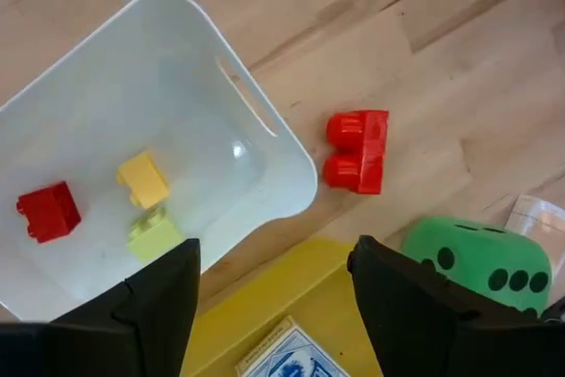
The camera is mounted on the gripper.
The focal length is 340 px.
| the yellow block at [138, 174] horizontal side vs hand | left |
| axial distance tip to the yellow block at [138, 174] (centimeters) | 11 |
